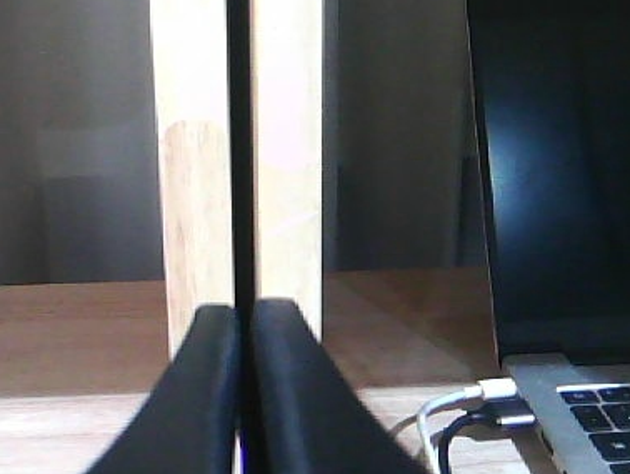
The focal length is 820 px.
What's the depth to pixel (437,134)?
about 59.2 centimeters
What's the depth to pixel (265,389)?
about 9.4 centimeters
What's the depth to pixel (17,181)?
about 58.8 centimeters
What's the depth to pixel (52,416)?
about 40.7 centimeters
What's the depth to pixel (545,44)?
about 45.1 centimeters
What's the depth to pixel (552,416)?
about 39.3 centimeters
